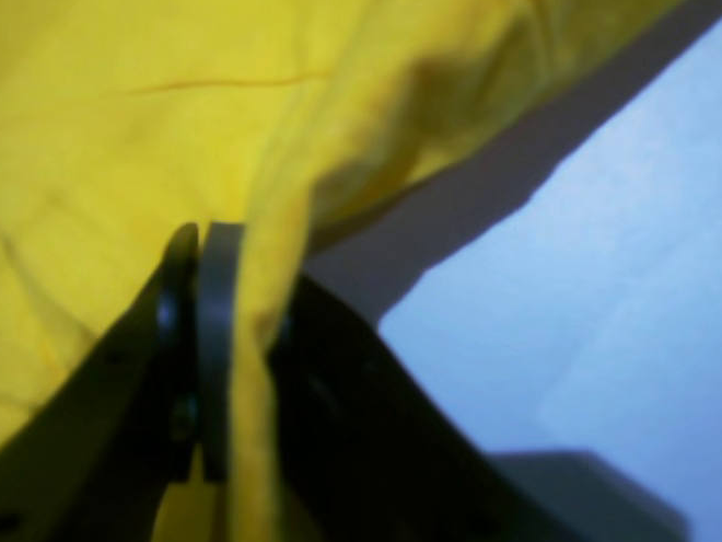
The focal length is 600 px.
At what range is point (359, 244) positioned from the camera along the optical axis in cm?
13.6

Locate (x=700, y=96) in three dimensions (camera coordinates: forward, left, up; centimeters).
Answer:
(12.3, -5.9, 3.1)

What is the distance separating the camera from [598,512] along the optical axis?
0.12m

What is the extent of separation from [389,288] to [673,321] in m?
0.05

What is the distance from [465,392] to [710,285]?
0.05m

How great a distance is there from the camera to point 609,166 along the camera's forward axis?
0.414ft

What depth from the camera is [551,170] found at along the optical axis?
0.13 m

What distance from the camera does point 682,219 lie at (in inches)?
4.82

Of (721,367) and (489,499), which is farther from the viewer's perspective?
(721,367)

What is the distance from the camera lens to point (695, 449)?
118 millimetres

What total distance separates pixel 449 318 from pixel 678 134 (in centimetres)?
5.2

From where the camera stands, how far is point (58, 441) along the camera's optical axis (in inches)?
2.47

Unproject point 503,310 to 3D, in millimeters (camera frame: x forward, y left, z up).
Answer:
(129, -28, -8)

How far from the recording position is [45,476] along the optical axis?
0.188 ft

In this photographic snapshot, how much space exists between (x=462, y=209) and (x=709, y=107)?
0.146ft

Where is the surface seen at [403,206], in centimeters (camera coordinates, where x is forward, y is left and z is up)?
(13.5, -0.8, 1.4)

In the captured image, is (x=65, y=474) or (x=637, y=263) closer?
(x=65, y=474)

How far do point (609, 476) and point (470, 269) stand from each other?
47 mm

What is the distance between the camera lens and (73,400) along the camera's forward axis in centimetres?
7.0

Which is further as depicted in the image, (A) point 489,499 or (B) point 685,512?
(B) point 685,512

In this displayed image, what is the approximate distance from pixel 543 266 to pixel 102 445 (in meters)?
0.09
